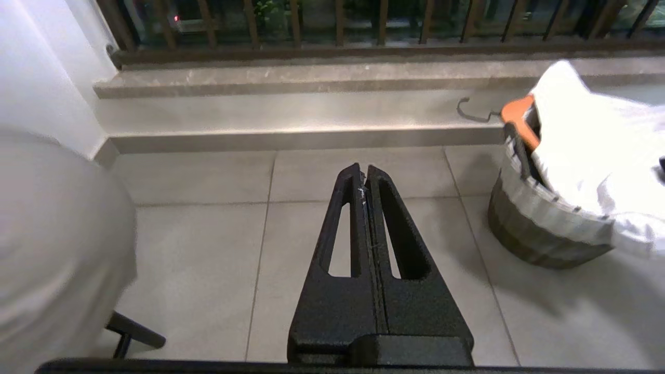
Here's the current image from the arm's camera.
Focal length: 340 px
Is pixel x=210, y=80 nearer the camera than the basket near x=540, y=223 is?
no

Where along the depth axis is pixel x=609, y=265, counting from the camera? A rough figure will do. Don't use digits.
eighty-six centimetres

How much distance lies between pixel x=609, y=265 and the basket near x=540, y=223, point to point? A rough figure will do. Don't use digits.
thirty-five centimetres

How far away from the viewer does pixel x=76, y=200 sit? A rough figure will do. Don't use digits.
twenty-four centimetres

